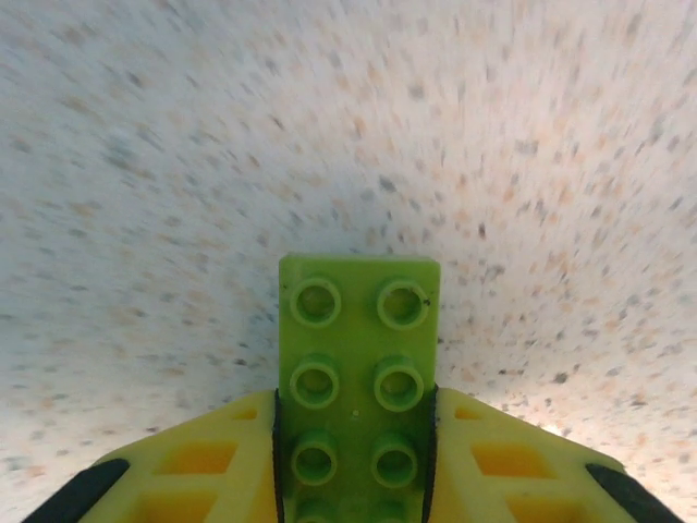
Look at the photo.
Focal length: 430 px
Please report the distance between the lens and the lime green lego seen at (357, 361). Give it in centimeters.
Roughly 8.4 centimeters.
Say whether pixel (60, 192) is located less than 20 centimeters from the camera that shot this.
Yes.
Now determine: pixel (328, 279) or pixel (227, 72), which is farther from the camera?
Pixel (227, 72).
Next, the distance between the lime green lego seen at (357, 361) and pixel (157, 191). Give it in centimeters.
Roughly 7.2 centimeters.
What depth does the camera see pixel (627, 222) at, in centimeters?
Roughly 11.9 centimeters.
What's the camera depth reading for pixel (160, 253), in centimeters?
Roughly 11.5 centimeters.
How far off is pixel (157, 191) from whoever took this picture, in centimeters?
Roughly 11.4 centimeters.
